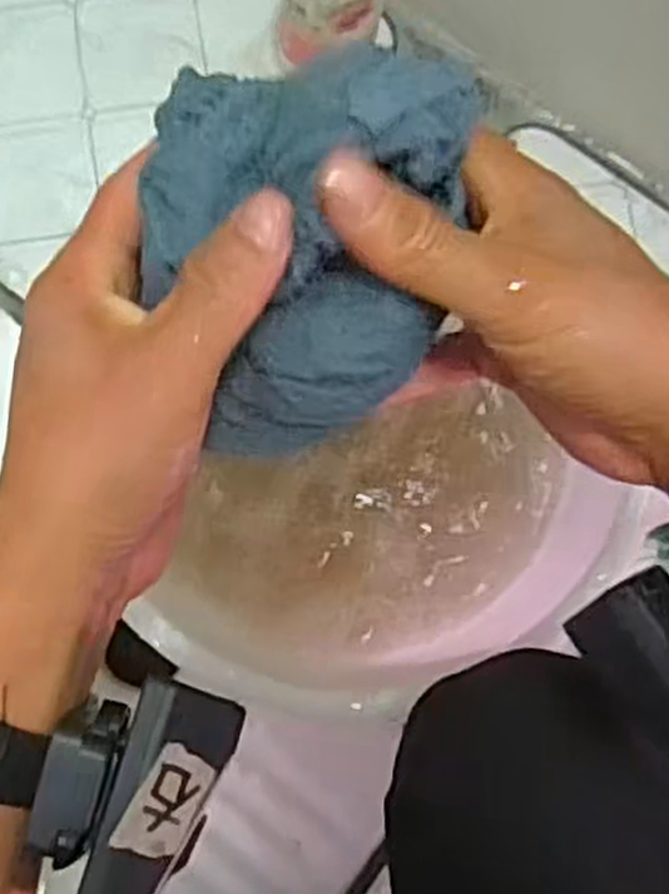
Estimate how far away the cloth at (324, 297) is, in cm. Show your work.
Edges: (313, 61), (310, 448)
Actual span ≈ 11.5 cm
Apparent span = √((313 − 310)² + (448 − 61)²) = 387 px
Focal length ≈ 990 px
Depth = focal length × actual span ÷ apparent span = 990 × 11.5 ÷ 387 = 29.4 cm
